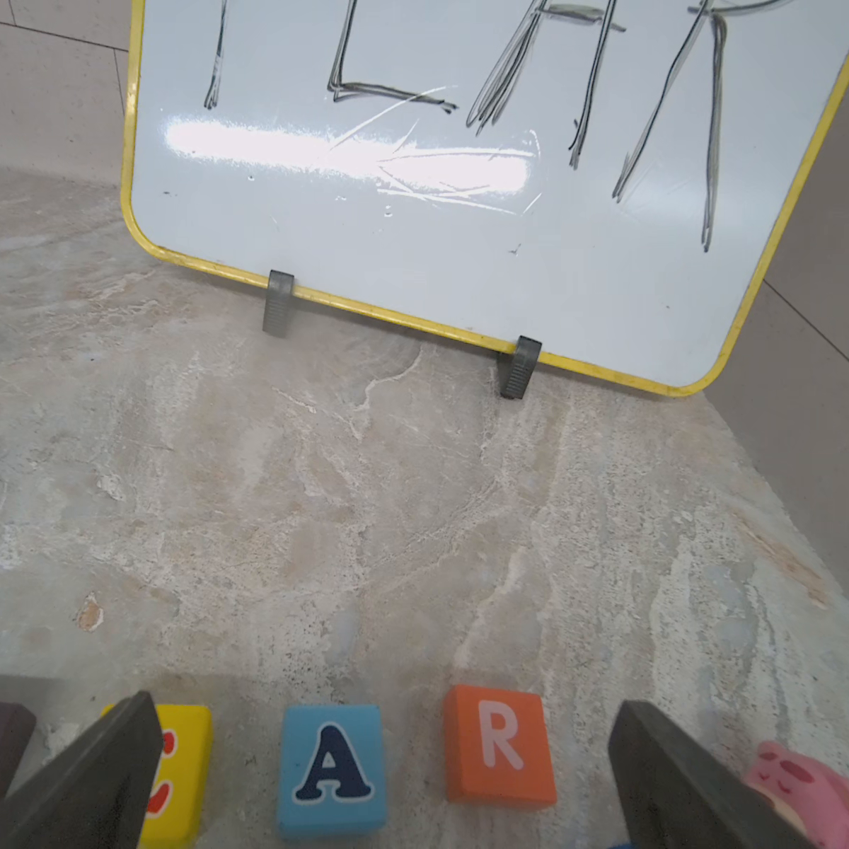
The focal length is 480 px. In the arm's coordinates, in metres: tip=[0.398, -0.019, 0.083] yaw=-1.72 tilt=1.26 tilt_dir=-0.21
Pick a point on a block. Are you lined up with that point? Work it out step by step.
Block: at (331, 769)
Spot straight below the gripper: (350, 792)
Offset right in the picture ≈ -0.006 m
Offset up in the picture ≈ 0.004 m
Picture right, in the arm's axes = (cos(yaw), sin(yaw)) = (cos(-1.72), sin(-1.72)) = (-0.149, -0.989)
Picture up, in the arm's axes = (-sin(yaw), cos(yaw)) = (0.989, -0.149)
Move = offset right × picture right + offset up × picture up = -0.006 × (-0.149, -0.989) + 0.004 × (0.989, -0.149) = (0.005, 0.005) m
Goal = tip + move = (0.398, -0.019) + (0.005, 0.005) = (0.403, -0.014) m
Length of the move = √(0.005² + 0.005²) = 0.007 m
Lined up (within 0.02 m)? 0.007 < 0.02, so yes
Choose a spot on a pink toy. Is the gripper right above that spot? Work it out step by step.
Pink toy: at (811, 794)
Spot straight below the gripper: (350, 792)
Offset right in the picture ≈ 0.137 m
Offset up in the picture ≈ 0.002 m
Picture right, in the arm's axes = (cos(yaw), sin(yaw)) = (cos(-1.72), sin(-1.72)) = (-0.149, -0.989)
Picture up, in the arm's axes = (-sin(yaw), cos(yaw)) = (0.989, -0.149)
Move = offset right × picture right + offset up × picture up = 0.137 × (-0.149, -0.989) + 0.002 × (0.989, -0.149) = (-0.018, -0.136) m
Goal = tip + move = (0.398, -0.019) + (-0.018, -0.136) = (0.380, -0.155) m
Length of the move = √((-0.018)² + (-0.136)²) = 0.137 m
Lined up (within 0.02 m)? 0.137 ≥ 0.02, so no
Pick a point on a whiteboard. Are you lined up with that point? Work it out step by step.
Whiteboard: at (459, 183)
Spot straight below the gripper: (350, 792)
Offset right in the picture ≈ 0.035 m
Offset up in the picture ≈ 0.243 m
Picture right, in the arm's axes = (cos(yaw), sin(yaw)) = (cos(-1.72), sin(-1.72)) = (-0.149, -0.989)
Picture up, in the arm's axes = (-sin(yaw), cos(yaw)) = (0.989, -0.149)
Move = offset right × picture right + offset up × picture up = 0.035 × (-0.149, -0.989) + 0.243 × (0.989, -0.149) = (0.235, -0.071) m
Goal = tip + move = (0.398, -0.019) + (0.235, -0.071) = (0.633, -0.090) m
Length of the move = √(0.235² + (-0.071)²) = 0.245 m
Lined up (within 0.02 m)? 0.245 ≥ 0.02, so no
